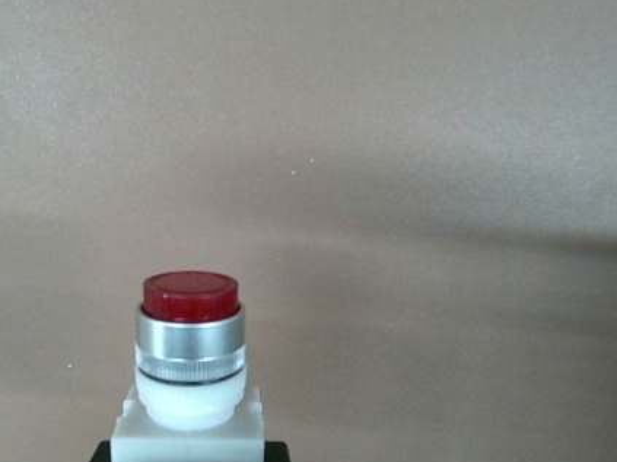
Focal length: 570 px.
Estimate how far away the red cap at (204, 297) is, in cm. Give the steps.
Real size ≈ 2.2 cm
Opposite edges: (145, 297), (237, 297)
Size in pixels = 237 - 145 = 92 px
Distance = focal length · real size / size in pixels = 570 · 2.2 / 92 = 13.6 cm
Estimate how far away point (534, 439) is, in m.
0.284
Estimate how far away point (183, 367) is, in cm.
13.2
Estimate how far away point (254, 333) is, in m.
0.268
